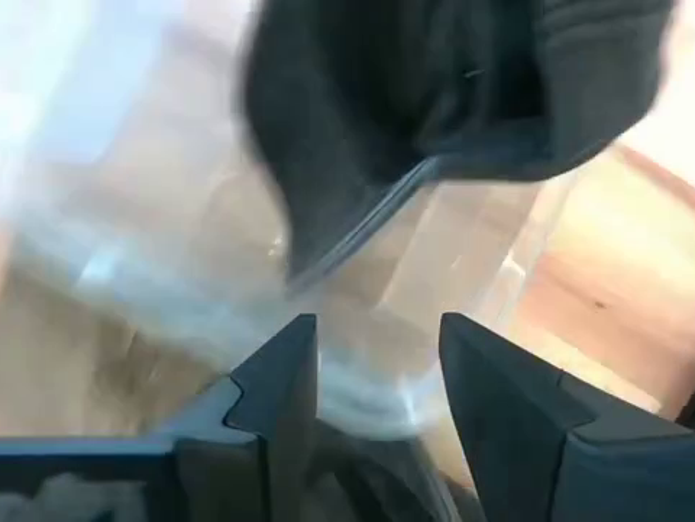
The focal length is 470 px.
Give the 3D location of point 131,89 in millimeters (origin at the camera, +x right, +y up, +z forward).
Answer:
(-146, 116, 316)

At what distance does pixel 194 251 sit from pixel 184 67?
4.88 inches

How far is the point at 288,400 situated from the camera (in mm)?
71

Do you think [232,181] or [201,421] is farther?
[232,181]

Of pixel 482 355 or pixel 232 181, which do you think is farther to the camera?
pixel 232 181

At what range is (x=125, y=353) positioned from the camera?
12.41 inches

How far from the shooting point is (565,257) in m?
0.313

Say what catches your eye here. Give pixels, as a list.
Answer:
- dark hat [464,87]

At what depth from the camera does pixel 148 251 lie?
31.6 centimetres

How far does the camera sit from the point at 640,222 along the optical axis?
311 mm

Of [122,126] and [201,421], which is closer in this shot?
[201,421]

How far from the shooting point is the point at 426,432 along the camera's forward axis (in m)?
0.320

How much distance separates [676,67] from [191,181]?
0.330 metres

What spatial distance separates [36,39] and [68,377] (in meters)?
0.231

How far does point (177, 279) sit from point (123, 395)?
86 mm

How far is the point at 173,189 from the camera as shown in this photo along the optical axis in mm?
315

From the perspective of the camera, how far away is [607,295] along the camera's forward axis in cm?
31.2

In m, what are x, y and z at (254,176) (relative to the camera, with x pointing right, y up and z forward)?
(-0.062, 0.056, 0.314)
